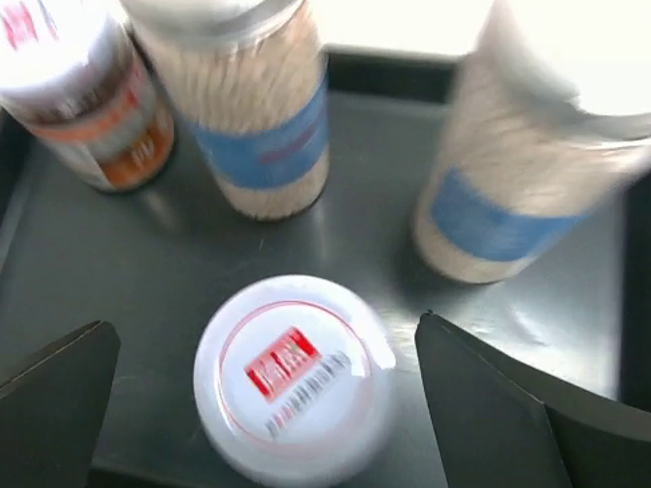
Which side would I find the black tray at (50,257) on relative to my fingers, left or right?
Left, judging by the image.
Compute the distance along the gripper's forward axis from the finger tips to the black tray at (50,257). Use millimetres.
Approximately 100 mm.
